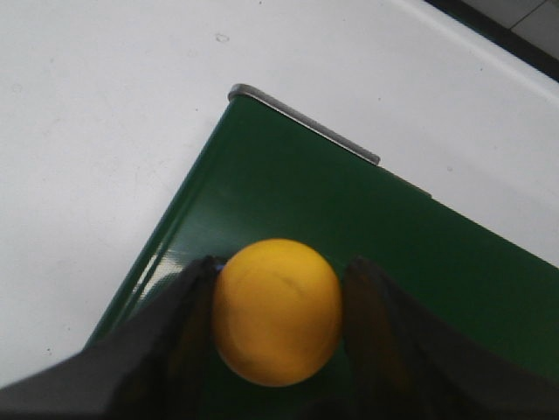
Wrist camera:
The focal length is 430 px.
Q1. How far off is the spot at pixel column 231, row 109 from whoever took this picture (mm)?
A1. around 206 millimetres

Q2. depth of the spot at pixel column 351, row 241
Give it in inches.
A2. around 7.9 inches

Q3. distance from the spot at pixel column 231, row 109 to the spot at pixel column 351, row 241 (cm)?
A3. around 8.4 centimetres

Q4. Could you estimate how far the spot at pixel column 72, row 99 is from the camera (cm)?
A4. around 25.7 centimetres

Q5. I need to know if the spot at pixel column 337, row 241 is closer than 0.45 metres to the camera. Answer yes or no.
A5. yes

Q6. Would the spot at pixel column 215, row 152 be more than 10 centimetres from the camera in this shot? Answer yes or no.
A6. yes

